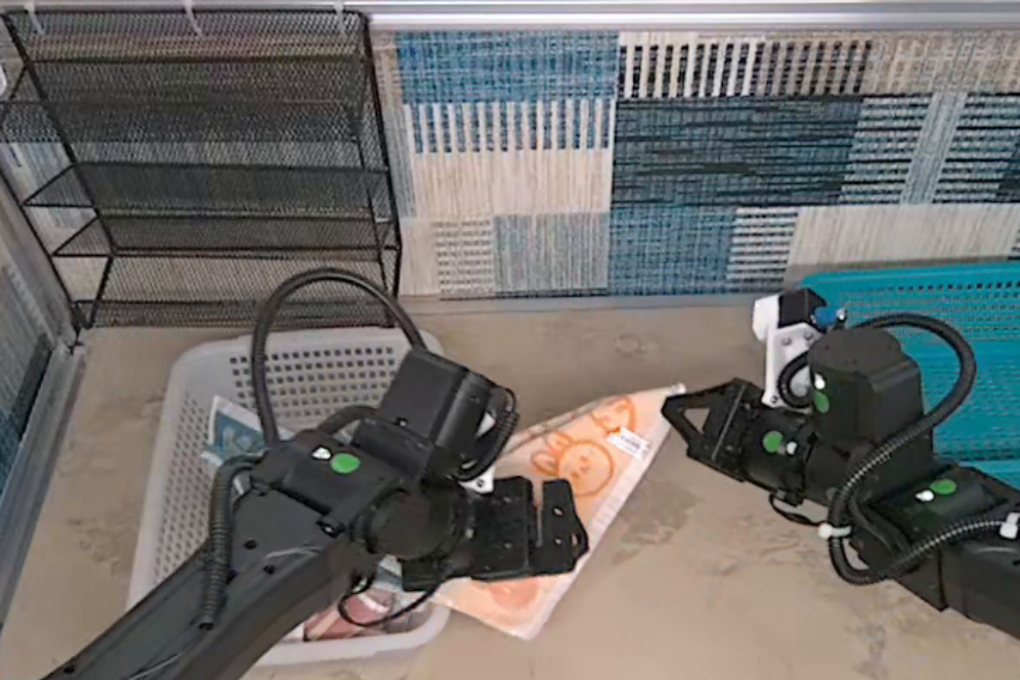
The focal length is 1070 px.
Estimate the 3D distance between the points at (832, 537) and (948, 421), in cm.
10.3
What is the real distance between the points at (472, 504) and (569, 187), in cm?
55.0
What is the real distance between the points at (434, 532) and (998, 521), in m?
0.33
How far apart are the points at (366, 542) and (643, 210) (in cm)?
70.2
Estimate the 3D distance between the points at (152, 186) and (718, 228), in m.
0.62
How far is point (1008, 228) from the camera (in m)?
1.20
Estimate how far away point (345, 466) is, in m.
0.58
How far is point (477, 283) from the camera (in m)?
1.24
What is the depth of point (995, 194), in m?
1.17
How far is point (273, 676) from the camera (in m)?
0.94
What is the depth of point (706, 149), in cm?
111.8
